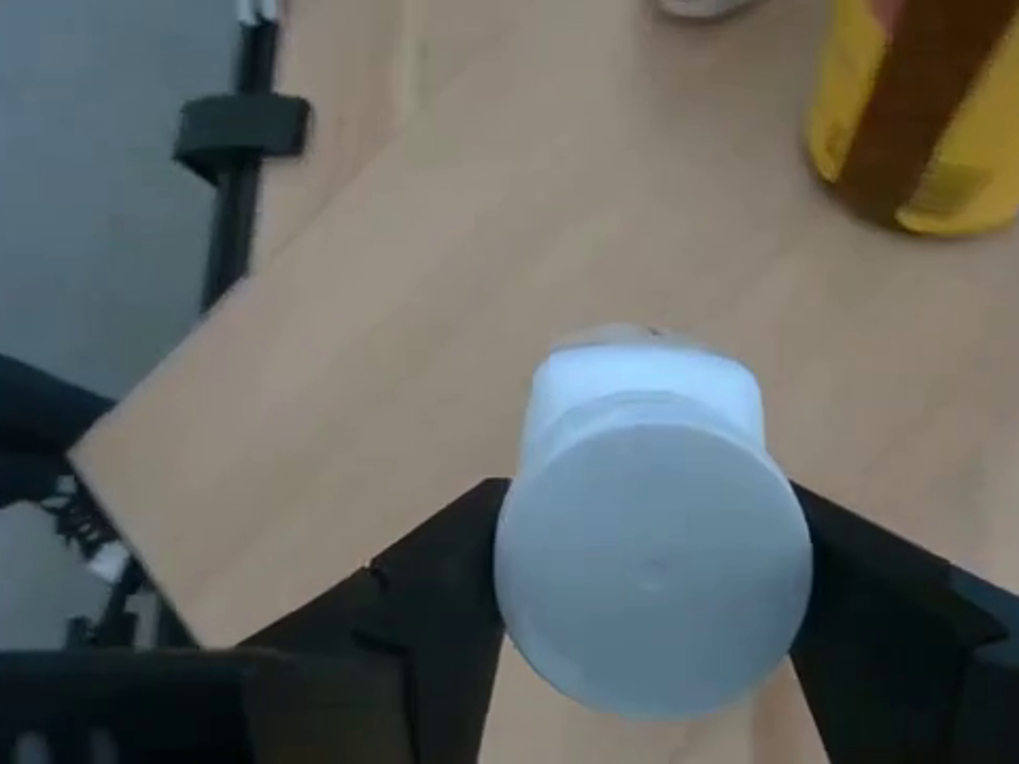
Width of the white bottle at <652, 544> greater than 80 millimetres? No
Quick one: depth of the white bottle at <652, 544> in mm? Around 80 millimetres
